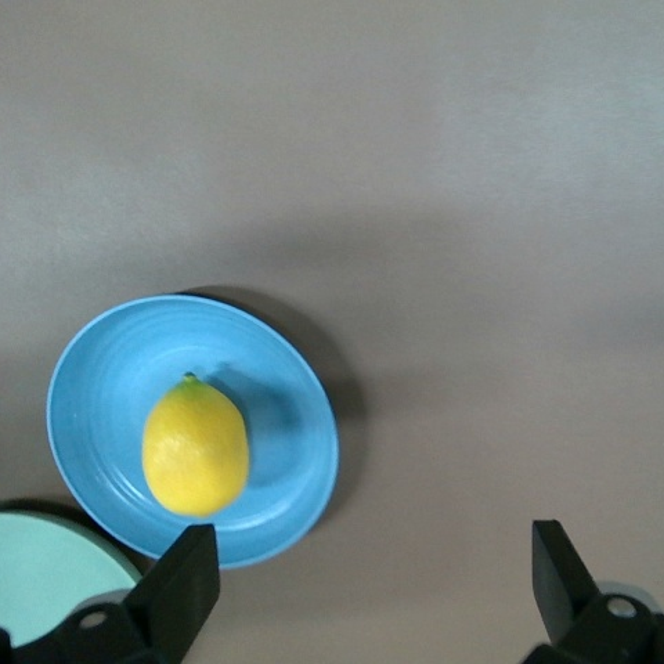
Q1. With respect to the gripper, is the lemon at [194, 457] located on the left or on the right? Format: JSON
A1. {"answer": "left"}

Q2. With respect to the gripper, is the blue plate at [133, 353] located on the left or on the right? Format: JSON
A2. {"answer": "left"}

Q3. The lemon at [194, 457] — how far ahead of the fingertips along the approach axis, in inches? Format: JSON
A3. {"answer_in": 5.9}

